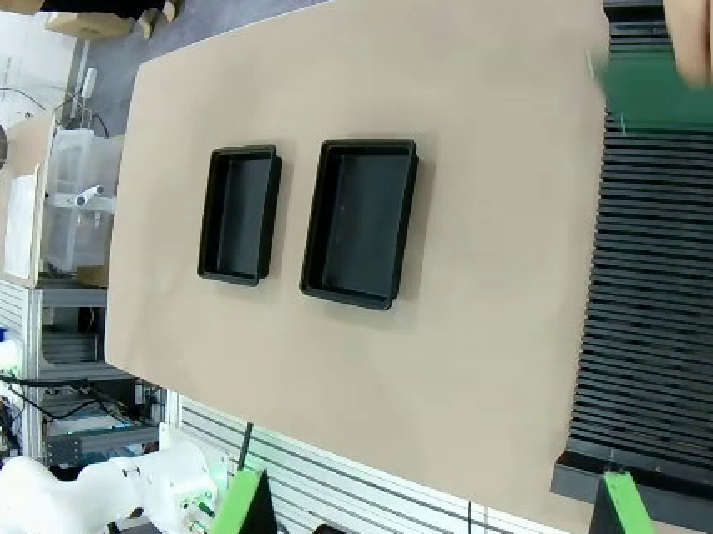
(1) What is the direct line distance between the spot at pixel (513, 499) and the spot at pixel (548, 483)? Use cm. Tell me briefly.
Solution: About 4.5 centimeters, straight-line.
(2) Less than 75 centimeters between the lens and the rack @ (687, 306)? (Y/N)
Solution: Y.
(3) Checking: how far is the spot at pixel (349, 521) from my camera right now? Use cm. Tell me briefly.
Solution: It's 87.5 centimeters away.
